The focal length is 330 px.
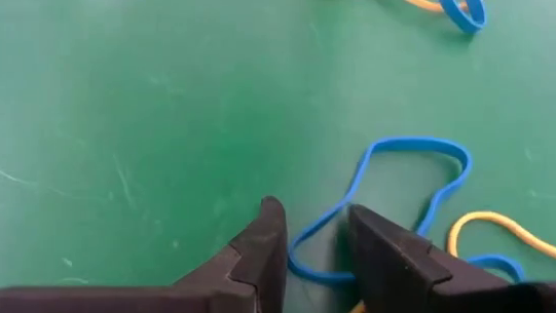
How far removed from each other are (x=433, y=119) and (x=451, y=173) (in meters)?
0.024

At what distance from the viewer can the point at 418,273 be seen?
6.5 centimetres

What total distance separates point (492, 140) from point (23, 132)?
17.6 centimetres

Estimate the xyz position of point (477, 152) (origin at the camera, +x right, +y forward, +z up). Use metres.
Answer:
(0.077, 0.125, 0.002)

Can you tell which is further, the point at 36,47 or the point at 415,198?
the point at 36,47

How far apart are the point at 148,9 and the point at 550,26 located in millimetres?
197

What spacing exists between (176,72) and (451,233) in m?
0.119

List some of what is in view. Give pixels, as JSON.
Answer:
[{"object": "blue band", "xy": [409, 143]}]

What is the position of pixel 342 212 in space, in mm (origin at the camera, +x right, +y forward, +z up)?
(22, 111, -19)

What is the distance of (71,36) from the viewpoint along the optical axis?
5.67 inches

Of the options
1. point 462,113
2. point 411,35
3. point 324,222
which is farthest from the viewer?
point 411,35

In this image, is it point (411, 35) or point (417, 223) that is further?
point (411, 35)

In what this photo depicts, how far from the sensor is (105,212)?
10.9cm

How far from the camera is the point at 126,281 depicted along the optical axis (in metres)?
0.100

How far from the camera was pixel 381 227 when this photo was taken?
0.284 ft

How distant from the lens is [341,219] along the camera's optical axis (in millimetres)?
110

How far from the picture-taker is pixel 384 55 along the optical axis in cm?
14.6

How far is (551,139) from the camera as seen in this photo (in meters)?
0.130
